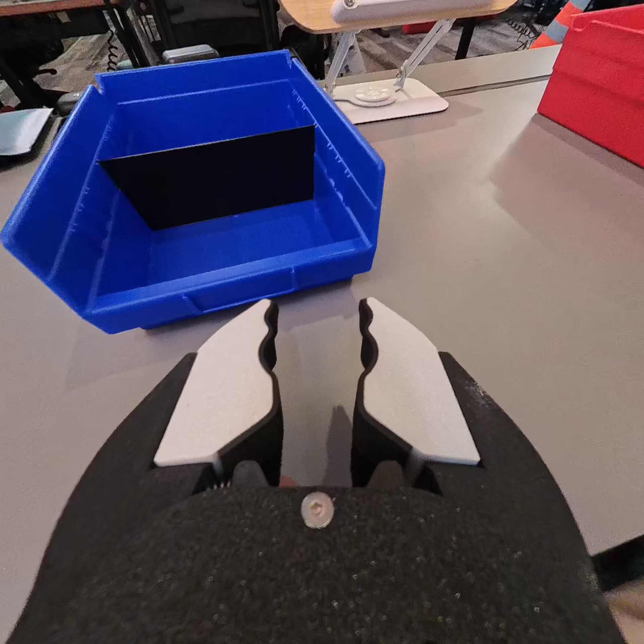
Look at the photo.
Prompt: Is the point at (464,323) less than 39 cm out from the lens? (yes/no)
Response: Yes.

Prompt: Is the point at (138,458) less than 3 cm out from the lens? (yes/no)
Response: No.

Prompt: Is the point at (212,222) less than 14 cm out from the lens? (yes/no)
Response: No.

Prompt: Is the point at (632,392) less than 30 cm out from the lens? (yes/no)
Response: Yes.

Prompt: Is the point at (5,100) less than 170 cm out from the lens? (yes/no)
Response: No.

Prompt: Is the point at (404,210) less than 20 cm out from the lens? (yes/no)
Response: No.

